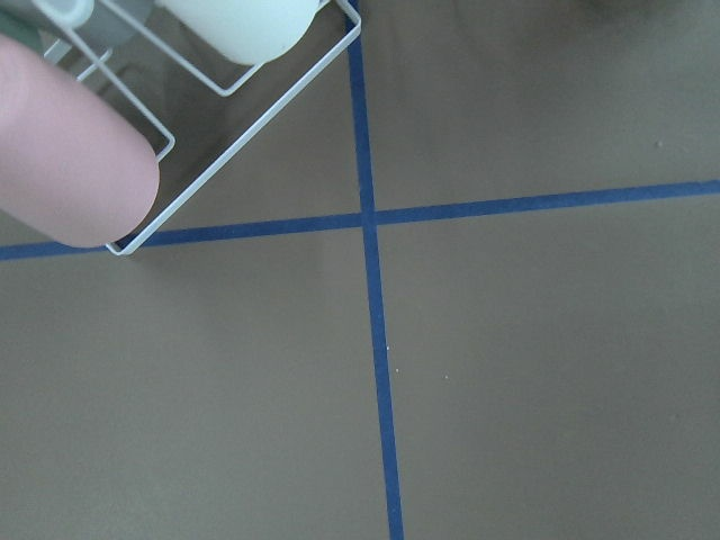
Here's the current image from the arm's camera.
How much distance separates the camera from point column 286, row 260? 38.0 cm
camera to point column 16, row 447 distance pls 37.7 cm
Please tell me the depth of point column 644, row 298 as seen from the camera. 38.1 cm
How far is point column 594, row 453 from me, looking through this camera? 37.9 cm
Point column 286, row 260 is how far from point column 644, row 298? 26.2 cm
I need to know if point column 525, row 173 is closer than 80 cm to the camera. yes
